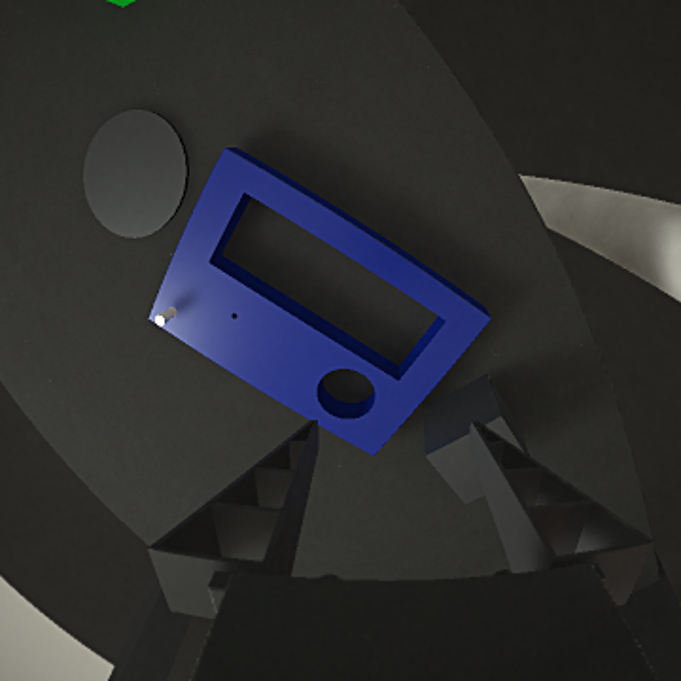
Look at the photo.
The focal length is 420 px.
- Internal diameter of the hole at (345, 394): 4.0 cm
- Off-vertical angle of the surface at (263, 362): 90°
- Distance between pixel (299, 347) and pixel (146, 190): 15.4 cm
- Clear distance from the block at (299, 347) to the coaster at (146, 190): 1.8 cm
